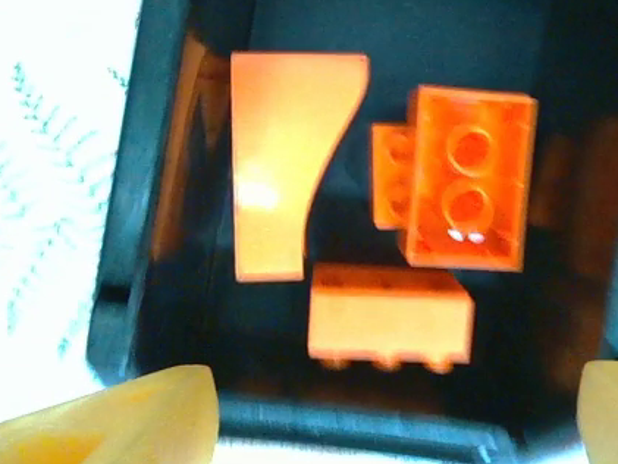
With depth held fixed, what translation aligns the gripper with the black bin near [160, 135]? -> Left 49 millimetres, up 28 millimetres
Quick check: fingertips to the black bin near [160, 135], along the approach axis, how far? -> 41 millimetres
